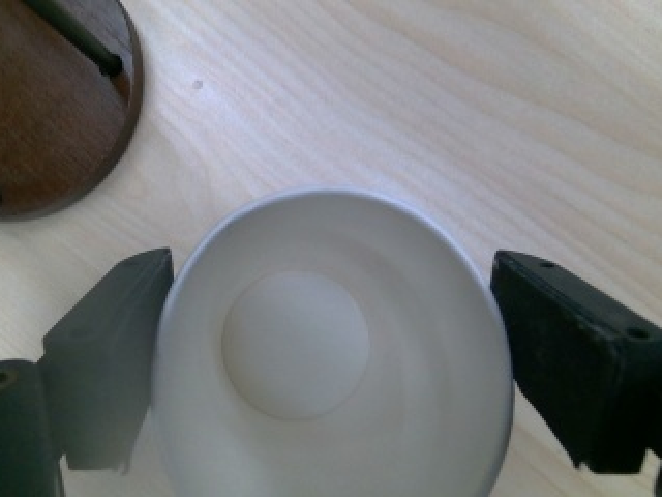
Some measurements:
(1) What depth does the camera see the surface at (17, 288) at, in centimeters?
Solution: 16.0 centimeters
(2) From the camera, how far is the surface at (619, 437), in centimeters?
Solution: 7.0 centimeters
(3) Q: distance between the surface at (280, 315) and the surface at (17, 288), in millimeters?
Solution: 104 millimeters
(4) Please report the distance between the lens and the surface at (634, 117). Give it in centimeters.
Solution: 17.7 centimeters
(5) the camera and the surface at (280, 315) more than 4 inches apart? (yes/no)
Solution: Yes
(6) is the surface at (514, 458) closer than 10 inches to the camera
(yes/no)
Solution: Yes
